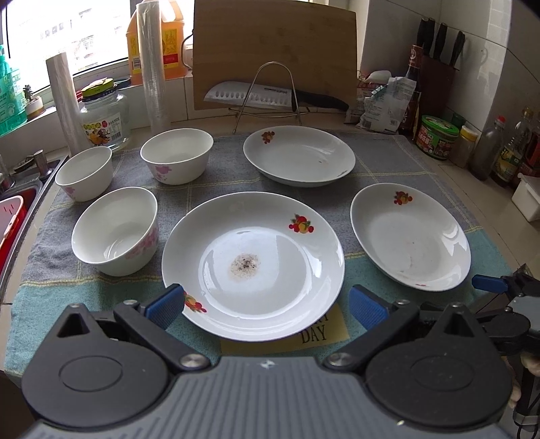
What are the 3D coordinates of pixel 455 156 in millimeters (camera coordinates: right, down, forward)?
(462, -173, 475)

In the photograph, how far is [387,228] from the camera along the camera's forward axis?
0.31m

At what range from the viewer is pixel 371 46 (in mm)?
479

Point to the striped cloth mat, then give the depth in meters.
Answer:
(387,162), 0.442 meters

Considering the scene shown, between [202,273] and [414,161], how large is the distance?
47.2 centimetres

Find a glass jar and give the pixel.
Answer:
[104,116]

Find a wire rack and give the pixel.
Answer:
(245, 100)

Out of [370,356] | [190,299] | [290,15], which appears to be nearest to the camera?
[370,356]

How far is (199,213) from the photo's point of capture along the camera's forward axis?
28.0cm

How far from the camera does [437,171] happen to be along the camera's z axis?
1.464 feet

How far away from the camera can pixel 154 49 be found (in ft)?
1.16

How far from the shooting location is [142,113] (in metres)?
0.49

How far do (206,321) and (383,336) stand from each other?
16.4 cm

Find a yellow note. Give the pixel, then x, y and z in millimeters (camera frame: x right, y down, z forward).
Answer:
(317, 332), at (46, 99, 219)

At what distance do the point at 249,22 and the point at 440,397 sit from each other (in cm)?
56.3

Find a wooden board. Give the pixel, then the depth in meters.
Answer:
(273, 43), 0.407 meters

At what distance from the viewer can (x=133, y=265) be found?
226 millimetres

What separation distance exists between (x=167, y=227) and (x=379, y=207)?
28.6 cm

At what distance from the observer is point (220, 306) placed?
0.23m

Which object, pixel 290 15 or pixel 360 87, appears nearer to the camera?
pixel 290 15

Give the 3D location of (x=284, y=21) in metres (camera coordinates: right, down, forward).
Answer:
(0.034, -0.418, 0.385)

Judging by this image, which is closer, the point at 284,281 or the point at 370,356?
the point at 370,356
